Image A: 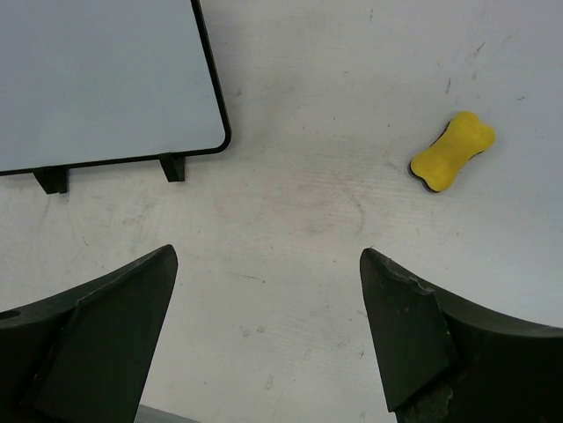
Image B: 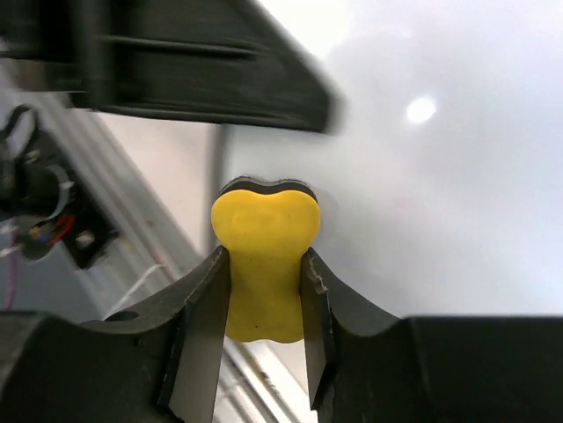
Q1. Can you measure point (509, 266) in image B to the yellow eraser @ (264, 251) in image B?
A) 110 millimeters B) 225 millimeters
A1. B

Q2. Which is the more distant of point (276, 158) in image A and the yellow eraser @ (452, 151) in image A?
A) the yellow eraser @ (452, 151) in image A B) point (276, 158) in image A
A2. B

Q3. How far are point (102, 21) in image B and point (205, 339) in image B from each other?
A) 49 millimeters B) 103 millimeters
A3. B

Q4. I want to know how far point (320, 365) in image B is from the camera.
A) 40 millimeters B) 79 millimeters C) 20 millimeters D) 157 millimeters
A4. B

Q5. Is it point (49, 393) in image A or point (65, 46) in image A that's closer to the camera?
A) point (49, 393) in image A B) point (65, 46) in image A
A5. A

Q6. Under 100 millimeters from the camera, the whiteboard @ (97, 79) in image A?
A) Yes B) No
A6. B

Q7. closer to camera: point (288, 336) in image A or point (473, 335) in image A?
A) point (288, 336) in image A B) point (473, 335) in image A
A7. B

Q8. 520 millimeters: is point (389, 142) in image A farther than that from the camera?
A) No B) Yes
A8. A

